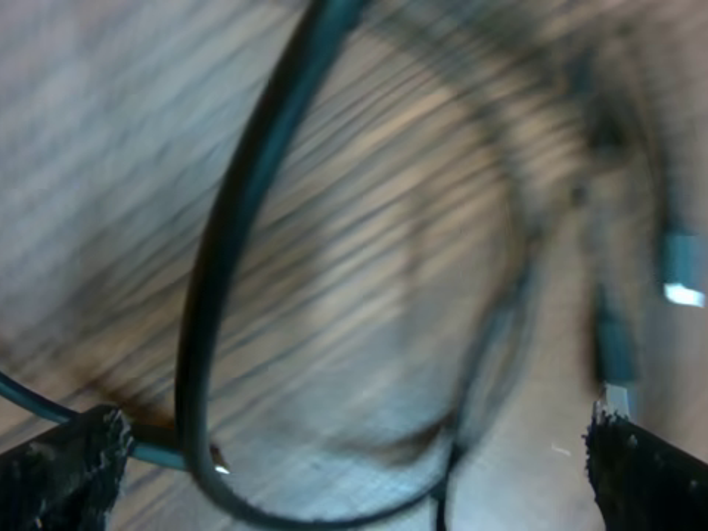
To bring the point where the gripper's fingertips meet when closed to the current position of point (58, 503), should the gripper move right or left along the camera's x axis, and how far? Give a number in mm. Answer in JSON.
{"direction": "left", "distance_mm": 49}

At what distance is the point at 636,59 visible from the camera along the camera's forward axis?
0.186 meters

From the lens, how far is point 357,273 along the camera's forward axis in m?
0.157

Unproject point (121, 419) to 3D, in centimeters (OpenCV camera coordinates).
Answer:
(-4.6, 3.1, 9.5)

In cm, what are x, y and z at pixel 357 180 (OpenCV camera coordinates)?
(0.1, -2.7, 15.6)

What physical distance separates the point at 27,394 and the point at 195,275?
54mm

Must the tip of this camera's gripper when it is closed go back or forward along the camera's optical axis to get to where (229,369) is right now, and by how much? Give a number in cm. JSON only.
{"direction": "forward", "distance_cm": 5.2}

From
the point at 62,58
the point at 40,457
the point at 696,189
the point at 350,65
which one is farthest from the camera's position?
the point at 696,189

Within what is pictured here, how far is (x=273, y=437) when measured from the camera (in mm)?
152

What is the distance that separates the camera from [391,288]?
0.161 m

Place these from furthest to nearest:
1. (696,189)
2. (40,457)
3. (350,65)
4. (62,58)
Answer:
(696,189) → (350,65) → (62,58) → (40,457)

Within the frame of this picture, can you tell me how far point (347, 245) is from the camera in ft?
0.512

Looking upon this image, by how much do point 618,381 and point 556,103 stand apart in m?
0.113

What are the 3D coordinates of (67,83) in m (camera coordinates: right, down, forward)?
(-0.078, -0.049, 0.131)

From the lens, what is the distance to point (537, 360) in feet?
0.589

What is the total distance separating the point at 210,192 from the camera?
0.143m

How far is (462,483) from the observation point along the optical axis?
173 millimetres

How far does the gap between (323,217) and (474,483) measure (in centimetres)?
11.1

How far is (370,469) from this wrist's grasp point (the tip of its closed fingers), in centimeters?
7.6

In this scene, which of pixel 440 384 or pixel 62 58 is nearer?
pixel 62 58

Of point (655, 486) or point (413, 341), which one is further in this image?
point (413, 341)

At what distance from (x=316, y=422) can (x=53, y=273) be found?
8.9 centimetres

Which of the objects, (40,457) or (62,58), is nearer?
(40,457)

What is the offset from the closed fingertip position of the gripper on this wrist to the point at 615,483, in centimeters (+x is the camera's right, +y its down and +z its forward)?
(4.6, 0.6, -1.0)

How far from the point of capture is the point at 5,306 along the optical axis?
12.9cm

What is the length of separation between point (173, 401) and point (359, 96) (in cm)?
11.0

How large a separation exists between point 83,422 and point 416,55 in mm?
141
